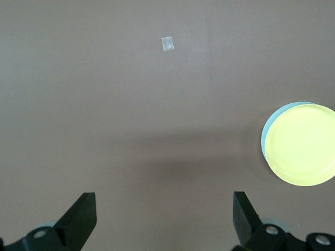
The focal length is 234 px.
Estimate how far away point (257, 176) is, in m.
0.554
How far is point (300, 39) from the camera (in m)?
0.509
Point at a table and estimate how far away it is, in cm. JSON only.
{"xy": [75, 83], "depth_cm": 54.4}
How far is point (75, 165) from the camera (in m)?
0.571
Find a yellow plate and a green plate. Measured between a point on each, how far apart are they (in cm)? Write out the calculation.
Yellow plate: pixel (308, 144), depth ≈ 51.9 cm
Green plate: pixel (269, 133), depth ≈ 51.9 cm
Difference in the image plane ≈ 9.3 cm
Depth difference = 51.9 - 51.9 = 0.0 cm
Distance = sqrt(difference in the image plane^2 + depth difference^2) = sqrt(9.3^2 + 0.0^2) = 9.3 cm
